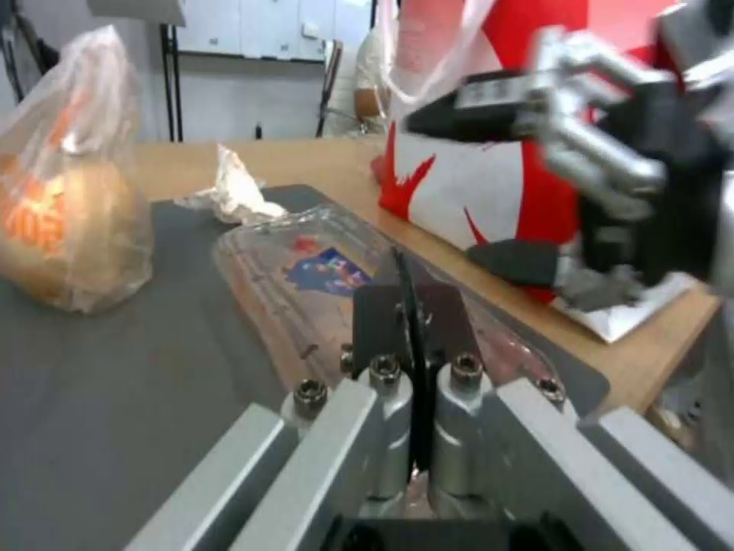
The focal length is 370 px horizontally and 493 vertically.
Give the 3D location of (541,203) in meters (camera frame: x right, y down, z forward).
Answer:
(0.134, -0.042, 0.283)

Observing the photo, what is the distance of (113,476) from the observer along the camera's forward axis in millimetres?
156

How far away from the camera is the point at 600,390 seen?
23.1 centimetres

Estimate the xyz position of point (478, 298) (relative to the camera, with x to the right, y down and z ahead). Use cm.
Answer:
(9.2, 1.4, 30.7)

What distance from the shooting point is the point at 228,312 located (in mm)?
256

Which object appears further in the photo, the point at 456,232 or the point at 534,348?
the point at 456,232

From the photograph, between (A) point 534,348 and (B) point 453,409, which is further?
(A) point 534,348

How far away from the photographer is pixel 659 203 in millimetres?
139

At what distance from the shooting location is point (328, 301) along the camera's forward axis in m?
0.271

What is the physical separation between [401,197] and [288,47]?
8.745 ft

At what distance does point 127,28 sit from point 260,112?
94.2 cm

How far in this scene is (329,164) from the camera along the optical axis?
2.082 ft

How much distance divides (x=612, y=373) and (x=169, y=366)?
0.280m

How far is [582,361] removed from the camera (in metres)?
0.251

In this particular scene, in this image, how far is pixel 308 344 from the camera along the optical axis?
23.4 centimetres

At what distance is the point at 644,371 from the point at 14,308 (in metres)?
0.414

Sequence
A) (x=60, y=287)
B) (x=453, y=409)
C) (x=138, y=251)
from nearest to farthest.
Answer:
(x=453, y=409) → (x=60, y=287) → (x=138, y=251)

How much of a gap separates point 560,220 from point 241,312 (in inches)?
9.36

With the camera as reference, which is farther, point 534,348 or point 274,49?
point 274,49

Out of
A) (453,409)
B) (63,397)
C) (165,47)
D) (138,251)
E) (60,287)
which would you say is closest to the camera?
(453,409)

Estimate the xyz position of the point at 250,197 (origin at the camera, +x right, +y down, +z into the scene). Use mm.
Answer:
(-111, -57, 354)

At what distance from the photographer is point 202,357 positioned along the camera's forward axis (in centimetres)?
21.9

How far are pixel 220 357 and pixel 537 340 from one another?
0.215 metres
